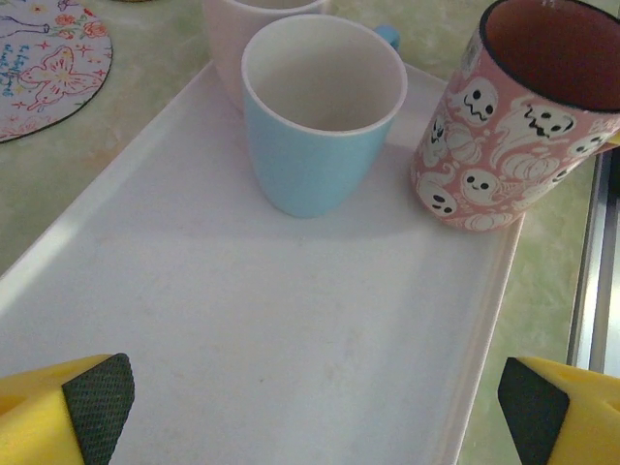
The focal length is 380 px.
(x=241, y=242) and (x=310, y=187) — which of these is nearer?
(x=310, y=187)

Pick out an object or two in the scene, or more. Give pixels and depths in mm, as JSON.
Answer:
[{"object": "patterned coaster", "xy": [43, 54], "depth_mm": 302}, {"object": "tray", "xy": [242, 367], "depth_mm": 220}, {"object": "blue cup", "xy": [319, 144], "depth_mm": 177}, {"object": "ghost-print cup", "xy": [484, 144], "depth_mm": 195}]

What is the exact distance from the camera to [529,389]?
86 millimetres

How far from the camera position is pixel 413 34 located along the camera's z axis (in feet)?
1.224

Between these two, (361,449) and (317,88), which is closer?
(361,449)

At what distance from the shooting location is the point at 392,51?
0.199 metres

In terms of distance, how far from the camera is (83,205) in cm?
24.4

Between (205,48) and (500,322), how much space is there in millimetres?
320

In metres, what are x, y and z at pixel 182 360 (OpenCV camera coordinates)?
(-0.073, 0.074, 0.217)

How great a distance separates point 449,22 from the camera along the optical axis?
1.276ft

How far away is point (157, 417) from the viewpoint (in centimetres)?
20.3

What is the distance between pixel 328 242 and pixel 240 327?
0.081 m

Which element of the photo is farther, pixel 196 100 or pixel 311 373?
pixel 196 100

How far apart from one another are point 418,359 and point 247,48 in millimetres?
201

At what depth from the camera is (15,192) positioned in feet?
0.824

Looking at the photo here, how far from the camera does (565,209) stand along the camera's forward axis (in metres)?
0.302

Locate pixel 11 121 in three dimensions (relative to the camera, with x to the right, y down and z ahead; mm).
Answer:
(-216, -80, 272)

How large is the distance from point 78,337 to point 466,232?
0.858 feet
